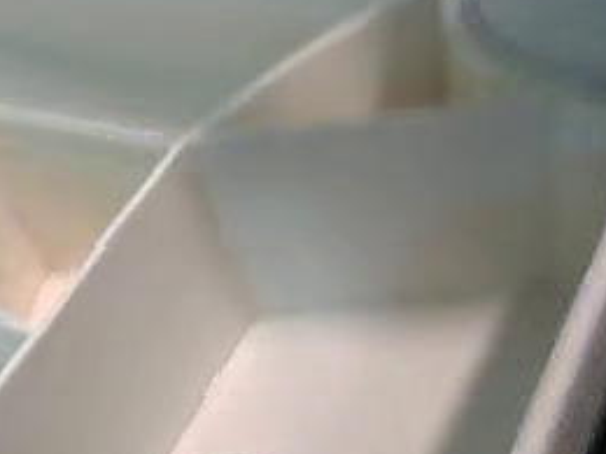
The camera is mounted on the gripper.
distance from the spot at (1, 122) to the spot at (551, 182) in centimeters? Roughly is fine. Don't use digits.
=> Nine centimetres
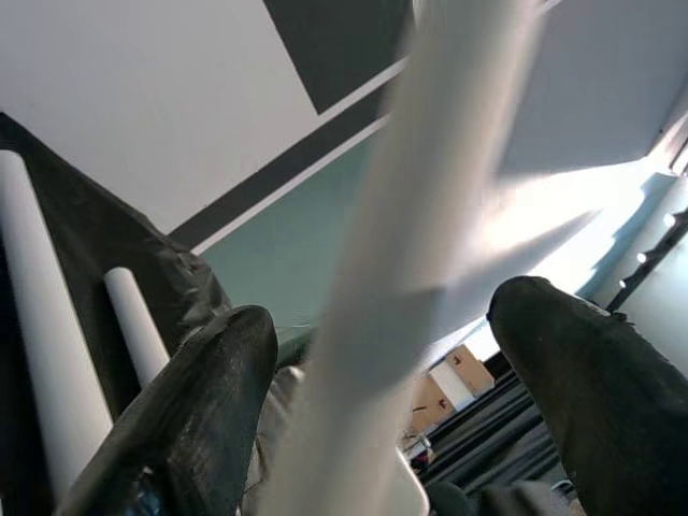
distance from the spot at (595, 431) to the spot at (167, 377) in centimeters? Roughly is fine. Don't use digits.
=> Seven centimetres
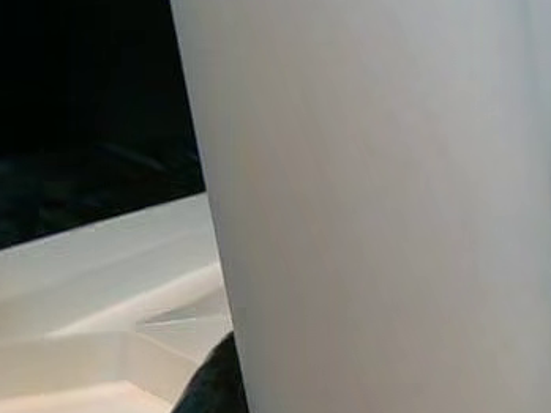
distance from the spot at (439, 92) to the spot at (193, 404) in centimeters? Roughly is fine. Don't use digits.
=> Four centimetres
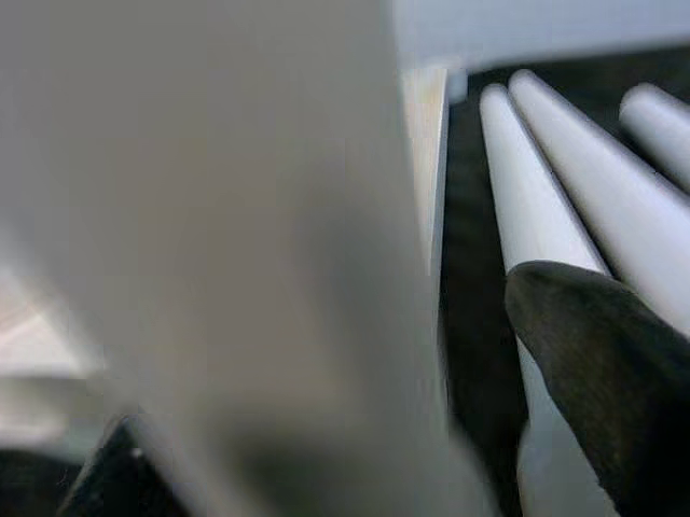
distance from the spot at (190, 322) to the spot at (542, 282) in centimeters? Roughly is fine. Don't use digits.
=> Nine centimetres
